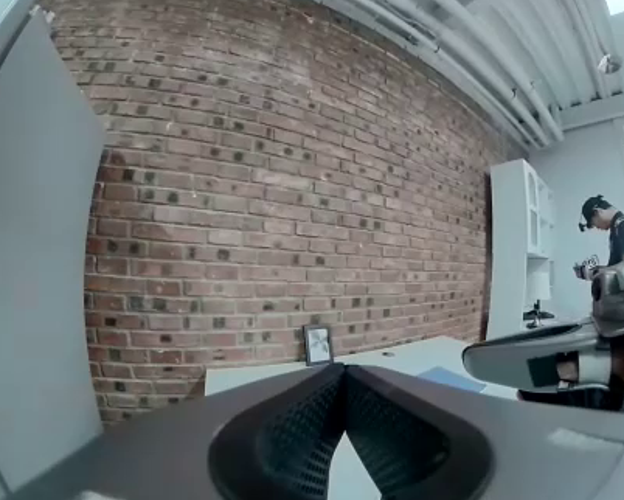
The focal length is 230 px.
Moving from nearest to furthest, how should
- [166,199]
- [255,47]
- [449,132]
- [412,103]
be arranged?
[166,199] → [255,47] → [412,103] → [449,132]

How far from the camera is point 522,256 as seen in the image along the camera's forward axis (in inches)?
44.33

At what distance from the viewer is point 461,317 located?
126.1cm

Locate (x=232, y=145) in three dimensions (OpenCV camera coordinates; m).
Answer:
(-0.281, -0.361, 0.767)

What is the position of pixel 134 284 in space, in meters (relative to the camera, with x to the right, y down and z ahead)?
(-0.552, 0.104, 0.645)

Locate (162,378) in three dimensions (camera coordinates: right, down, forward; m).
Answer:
(-0.503, 0.414, 0.660)

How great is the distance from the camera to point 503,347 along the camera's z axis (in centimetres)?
11.0

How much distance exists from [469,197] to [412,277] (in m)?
0.75

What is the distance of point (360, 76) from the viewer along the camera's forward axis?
38.89 inches

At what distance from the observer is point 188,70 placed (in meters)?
0.70

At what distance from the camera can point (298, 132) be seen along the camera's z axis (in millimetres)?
862

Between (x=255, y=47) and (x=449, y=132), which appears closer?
(x=255, y=47)

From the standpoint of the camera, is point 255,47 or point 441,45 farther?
point 441,45

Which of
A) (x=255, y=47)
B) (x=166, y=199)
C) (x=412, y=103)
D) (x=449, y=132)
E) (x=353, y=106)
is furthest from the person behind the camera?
(x=449, y=132)

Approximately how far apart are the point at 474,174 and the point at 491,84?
725 mm

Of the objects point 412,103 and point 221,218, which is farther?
point 412,103

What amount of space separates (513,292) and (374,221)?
1081mm

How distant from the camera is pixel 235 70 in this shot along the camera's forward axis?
2.506 feet

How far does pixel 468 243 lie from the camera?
1.29 m

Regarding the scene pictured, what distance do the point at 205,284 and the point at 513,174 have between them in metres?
1.83

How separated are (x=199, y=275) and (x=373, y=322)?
721mm

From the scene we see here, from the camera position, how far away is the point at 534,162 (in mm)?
1808

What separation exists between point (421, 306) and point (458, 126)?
4.050 ft
